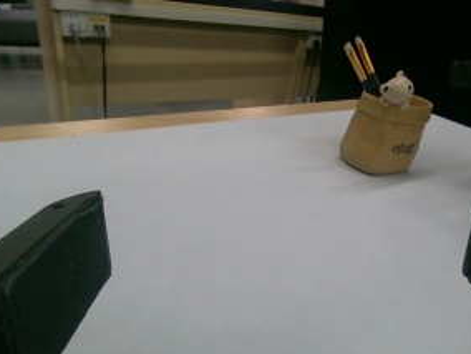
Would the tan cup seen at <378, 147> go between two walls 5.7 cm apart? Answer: No.
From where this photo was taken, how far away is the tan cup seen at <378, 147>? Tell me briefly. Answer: From the lens, the tan cup seen at <378, 147> is about 37.4 cm away.
